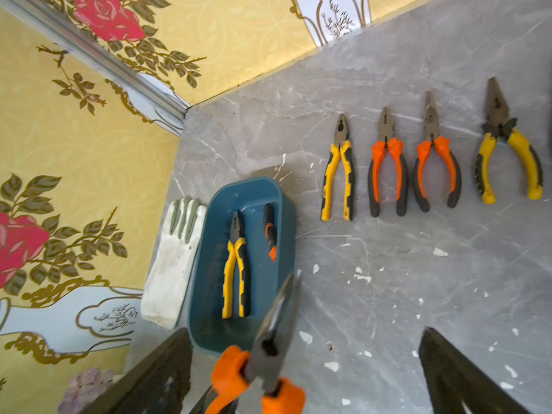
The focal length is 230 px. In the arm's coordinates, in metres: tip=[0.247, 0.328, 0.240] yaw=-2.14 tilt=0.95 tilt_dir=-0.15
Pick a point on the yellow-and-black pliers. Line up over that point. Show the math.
Yellow-and-black pliers: at (340, 148)
Spot straight below the gripper: (395, 319)
Offset right in the picture ≈ -0.049 m
Offset up in the picture ≈ 0.234 m
Picture right, in the arm's axes = (cos(yaw), sin(yaw)) = (cos(-2.14), sin(-2.14)) = (-0.539, -0.842)
Picture up, in the arm's axes = (-sin(yaw), cos(yaw)) = (0.842, -0.539)
Move = offset right × picture right + offset up × picture up = -0.049 × (-0.539, -0.842) + 0.234 × (0.842, -0.539) = (0.223, -0.085) m
Goal = tip + move = (0.247, 0.328) + (0.223, -0.085) = (0.470, 0.243) m
Length of the move = √(0.223² + (-0.085)²) = 0.239 m
Lined up already (within 0.02 m)? 0.239 ≥ 0.02, so no
